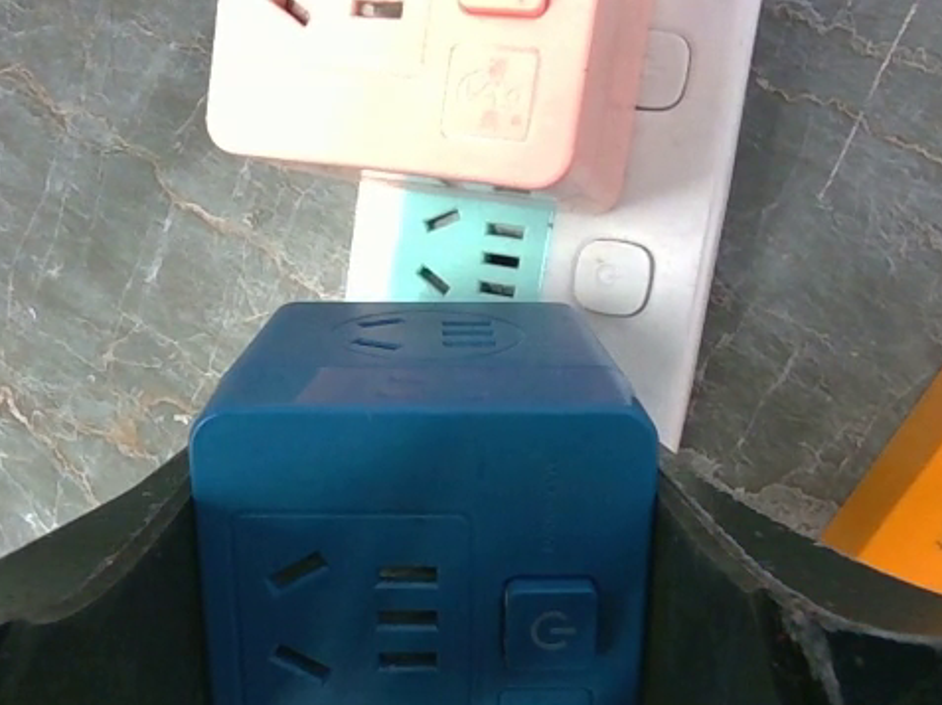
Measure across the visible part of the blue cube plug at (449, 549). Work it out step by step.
Real span ≈ 5.7 cm
Endpoints: (200, 549), (648, 549)
Span in pixels = 648 - 200 = 448 px
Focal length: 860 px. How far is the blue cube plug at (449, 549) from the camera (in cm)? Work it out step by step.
Depth = focal length · real span / span in pixels = 860 · 5.7 / 448 = 10.9 cm
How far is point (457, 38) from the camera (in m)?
0.12
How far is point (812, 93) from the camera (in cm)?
18.7
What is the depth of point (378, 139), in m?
0.12
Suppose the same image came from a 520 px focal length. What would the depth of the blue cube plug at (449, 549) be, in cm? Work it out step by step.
Depth = focal length · real span / span in pixels = 520 · 5.7 / 448 = 6.6 cm
